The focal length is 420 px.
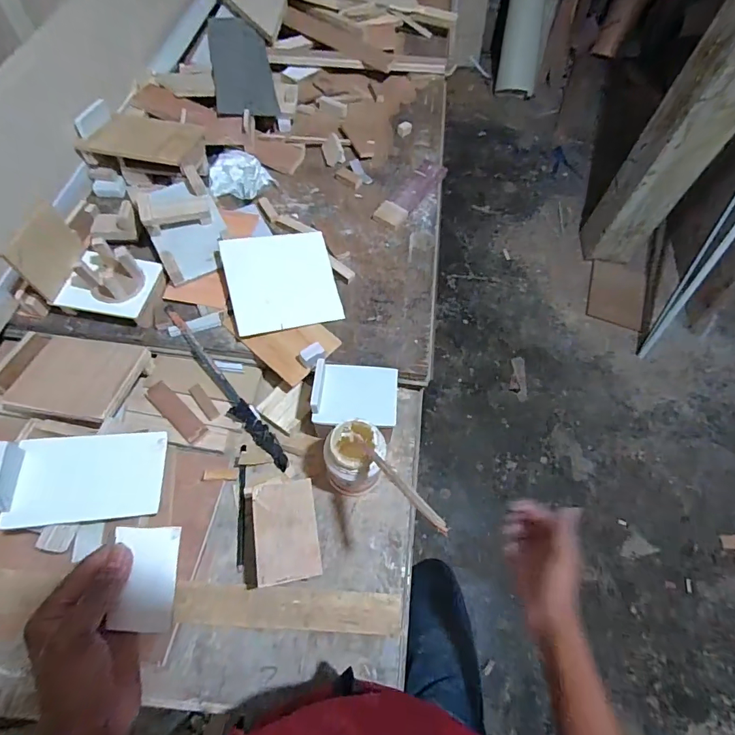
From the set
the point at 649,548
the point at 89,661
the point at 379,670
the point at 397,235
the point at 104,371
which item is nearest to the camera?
the point at 89,661

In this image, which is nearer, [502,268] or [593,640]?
[593,640]

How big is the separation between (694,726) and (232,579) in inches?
55.87

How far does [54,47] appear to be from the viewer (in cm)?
72.3

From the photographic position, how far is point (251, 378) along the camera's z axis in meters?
0.668

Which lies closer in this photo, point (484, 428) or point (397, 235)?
point (397, 235)

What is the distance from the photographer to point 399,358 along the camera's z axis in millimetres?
654

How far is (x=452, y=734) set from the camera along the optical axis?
1.151 ft

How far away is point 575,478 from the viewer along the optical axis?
146.3 cm

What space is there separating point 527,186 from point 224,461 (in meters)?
2.151

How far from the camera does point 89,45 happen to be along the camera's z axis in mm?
791

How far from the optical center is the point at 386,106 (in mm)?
962

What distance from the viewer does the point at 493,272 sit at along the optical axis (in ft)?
6.134

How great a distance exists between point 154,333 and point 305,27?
0.847 metres

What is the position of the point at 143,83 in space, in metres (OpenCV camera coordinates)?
(-0.449, -0.571, 0.867)

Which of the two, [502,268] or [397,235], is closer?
[397,235]

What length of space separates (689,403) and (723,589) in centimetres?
63.9

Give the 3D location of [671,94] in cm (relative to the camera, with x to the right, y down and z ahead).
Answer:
(105.0, -94.0, 142.5)

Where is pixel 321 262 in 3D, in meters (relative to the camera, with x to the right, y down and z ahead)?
(-0.074, -0.172, 0.697)

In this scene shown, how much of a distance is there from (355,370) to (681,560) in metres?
1.408

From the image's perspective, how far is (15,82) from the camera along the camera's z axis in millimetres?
641

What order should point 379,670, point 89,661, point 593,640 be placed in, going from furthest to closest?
1. point 593,640
2. point 379,670
3. point 89,661

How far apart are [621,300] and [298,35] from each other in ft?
5.214
